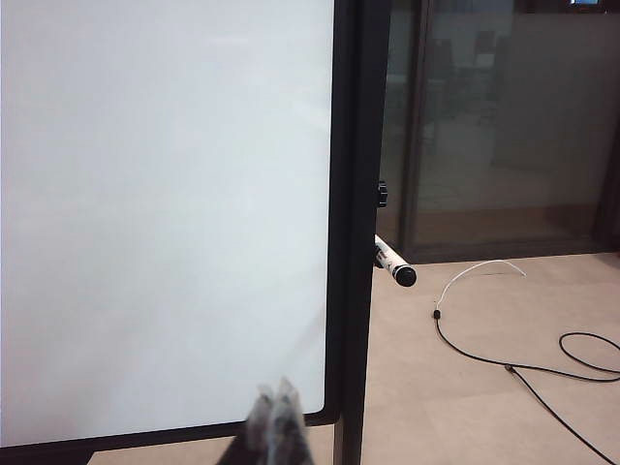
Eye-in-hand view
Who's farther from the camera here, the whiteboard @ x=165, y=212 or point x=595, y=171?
point x=595, y=171
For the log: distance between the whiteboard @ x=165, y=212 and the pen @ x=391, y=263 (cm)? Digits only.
17.7
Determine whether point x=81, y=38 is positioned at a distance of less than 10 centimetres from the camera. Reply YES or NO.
NO
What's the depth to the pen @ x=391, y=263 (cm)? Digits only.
33.6
